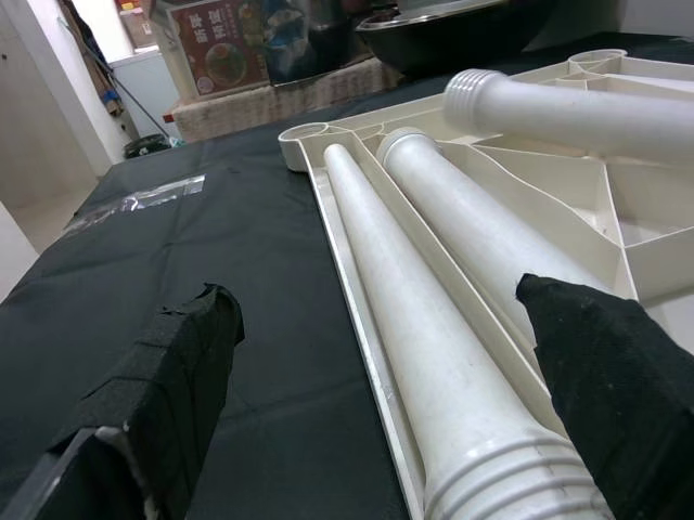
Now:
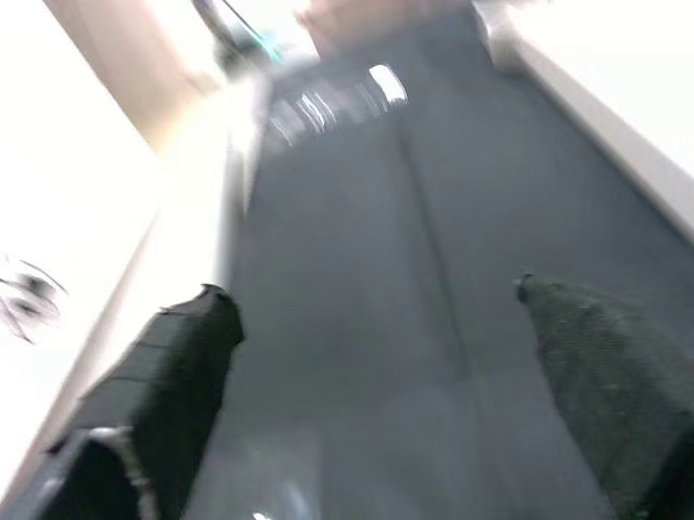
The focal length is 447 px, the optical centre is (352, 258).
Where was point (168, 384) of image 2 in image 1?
on the gripper
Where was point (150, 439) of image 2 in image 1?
on the gripper
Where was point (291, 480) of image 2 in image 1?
out of view
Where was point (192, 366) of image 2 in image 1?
on the gripper
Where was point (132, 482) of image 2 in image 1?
on the gripper
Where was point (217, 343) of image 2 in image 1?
on the gripper
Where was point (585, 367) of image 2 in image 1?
on the gripper
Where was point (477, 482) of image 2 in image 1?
out of view
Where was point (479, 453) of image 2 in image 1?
out of view
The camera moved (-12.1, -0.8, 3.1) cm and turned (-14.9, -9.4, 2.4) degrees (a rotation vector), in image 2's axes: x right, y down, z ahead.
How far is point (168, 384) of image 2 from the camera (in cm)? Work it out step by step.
Same point in image 1: it moves with the camera, so can't triangulate
Depth by eye ≈ 6.8 cm
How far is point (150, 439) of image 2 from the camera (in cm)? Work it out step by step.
Same point in image 1: it moves with the camera, so can't triangulate
Depth by eye ≈ 6.3 cm
